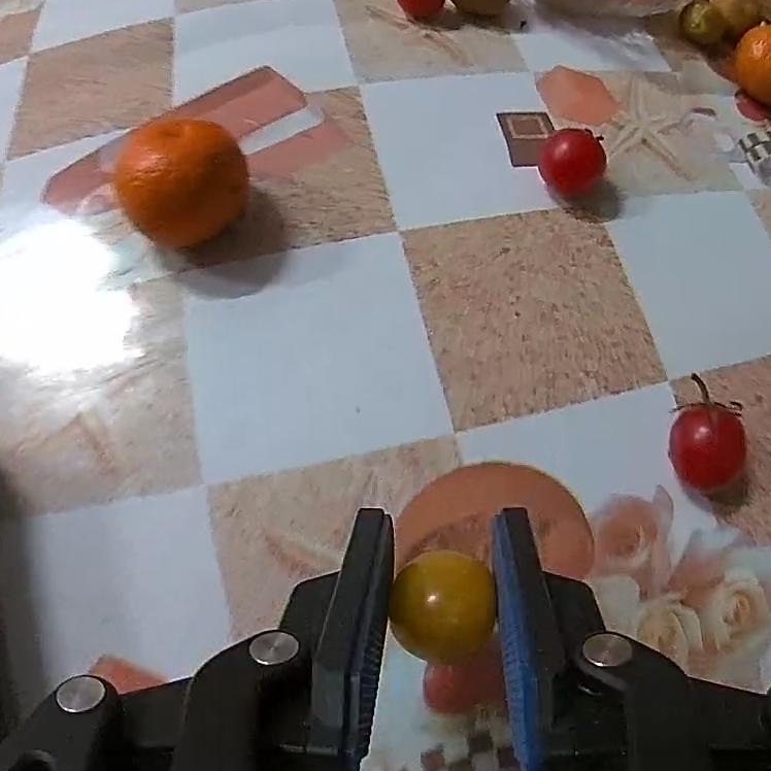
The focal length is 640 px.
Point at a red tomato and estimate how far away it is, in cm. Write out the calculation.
Pixel: (571, 160)
Endpoints: (548, 138), (594, 184)
Span in the image = sqrt((594 - 548)^2 + (184 - 138)^2) = 65 px
Actual span: about 2.0 cm
Depth = focal length * actual span / span in the image = 640 * 2.0 / 65 = 19.7 cm
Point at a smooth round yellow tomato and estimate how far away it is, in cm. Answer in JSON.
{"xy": [445, 593], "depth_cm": 11.1}
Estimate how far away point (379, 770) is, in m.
0.131
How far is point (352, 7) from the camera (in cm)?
22.7
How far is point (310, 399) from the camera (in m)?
0.165
